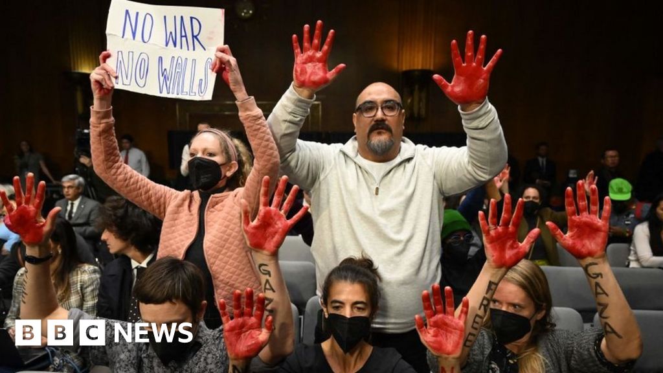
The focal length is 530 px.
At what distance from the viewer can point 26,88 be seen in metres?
8.55

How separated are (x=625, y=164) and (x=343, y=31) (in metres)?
5.04

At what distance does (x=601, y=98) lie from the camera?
8578 mm

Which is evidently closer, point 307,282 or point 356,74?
point 307,282

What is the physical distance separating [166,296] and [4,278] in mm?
1937

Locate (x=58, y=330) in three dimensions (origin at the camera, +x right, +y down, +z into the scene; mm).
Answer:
(-784, 414, 1534)

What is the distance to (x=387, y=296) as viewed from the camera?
1.71 metres

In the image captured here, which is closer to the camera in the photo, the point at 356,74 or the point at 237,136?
the point at 237,136

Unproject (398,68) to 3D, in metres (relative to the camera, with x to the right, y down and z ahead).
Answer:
(1.06, -1.85, 8.41)

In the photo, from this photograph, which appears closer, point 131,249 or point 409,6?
point 131,249

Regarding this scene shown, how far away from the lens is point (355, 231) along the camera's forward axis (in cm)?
172

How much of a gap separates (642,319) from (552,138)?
6.98 meters

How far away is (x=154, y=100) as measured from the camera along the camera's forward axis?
8.44 m

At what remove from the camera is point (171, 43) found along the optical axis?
6.09 feet

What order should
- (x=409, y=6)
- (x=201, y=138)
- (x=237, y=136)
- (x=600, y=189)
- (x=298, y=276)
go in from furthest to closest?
(x=409, y=6) → (x=600, y=189) → (x=298, y=276) → (x=237, y=136) → (x=201, y=138)

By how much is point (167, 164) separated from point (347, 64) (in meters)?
3.30

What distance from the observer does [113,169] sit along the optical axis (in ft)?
6.00

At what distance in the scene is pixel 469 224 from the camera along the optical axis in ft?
9.14

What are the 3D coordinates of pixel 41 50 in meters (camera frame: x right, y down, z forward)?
(-4.59, -2.15, 8.44)

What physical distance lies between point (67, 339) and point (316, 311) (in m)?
1.08

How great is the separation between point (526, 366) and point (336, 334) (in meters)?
0.59

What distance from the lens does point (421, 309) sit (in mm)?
1727

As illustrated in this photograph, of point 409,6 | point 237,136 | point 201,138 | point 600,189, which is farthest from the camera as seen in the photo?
point 409,6
